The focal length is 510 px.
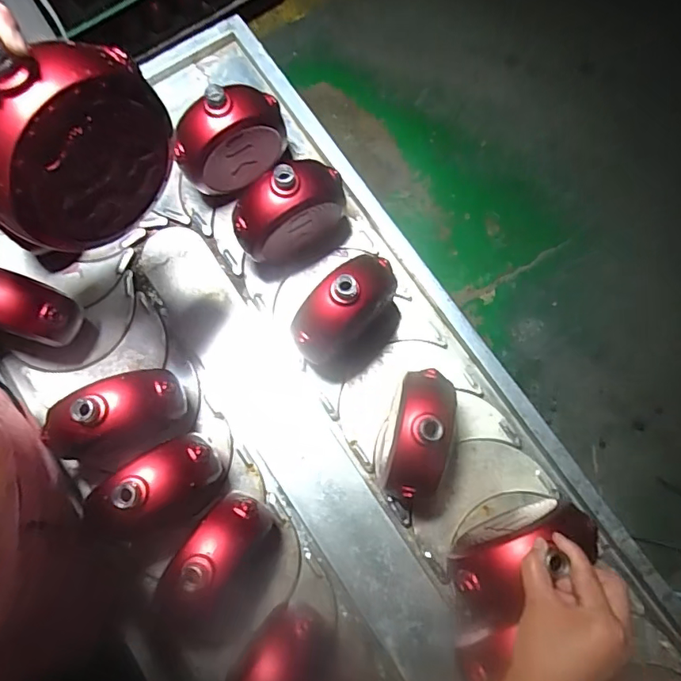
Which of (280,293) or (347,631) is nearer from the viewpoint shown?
(347,631)

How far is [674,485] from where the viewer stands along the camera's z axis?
125.3 centimetres

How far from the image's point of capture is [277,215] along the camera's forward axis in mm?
561

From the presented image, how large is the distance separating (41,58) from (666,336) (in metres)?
1.41

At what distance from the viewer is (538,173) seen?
56.28 inches

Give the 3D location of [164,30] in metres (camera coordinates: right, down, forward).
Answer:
(-0.431, -0.759, 1.250)

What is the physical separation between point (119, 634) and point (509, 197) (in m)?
1.35

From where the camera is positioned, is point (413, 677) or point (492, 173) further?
point (492, 173)

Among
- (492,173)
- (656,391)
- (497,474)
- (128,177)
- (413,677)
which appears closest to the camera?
(128,177)

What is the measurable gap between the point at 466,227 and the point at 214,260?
90.1 centimetres

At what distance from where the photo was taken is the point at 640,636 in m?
0.58

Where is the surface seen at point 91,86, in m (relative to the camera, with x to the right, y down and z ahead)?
(-0.153, -0.156, 0.314)

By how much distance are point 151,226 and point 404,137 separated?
2.981 feet

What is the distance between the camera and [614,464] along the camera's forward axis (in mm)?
1302

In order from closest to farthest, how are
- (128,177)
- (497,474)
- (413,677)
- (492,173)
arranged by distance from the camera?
(128,177) → (413,677) → (497,474) → (492,173)

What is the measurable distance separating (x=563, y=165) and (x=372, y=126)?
0.54 meters

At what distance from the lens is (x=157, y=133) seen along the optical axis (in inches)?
14.59

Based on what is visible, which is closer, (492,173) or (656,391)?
(656,391)

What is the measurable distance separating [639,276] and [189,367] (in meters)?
1.20

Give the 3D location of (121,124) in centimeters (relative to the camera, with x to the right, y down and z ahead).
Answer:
(-14.7, -14.5, 34.3)

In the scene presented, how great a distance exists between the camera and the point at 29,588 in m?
0.57

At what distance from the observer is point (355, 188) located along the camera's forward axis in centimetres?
67.8

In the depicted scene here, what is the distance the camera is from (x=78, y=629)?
1.838 ft
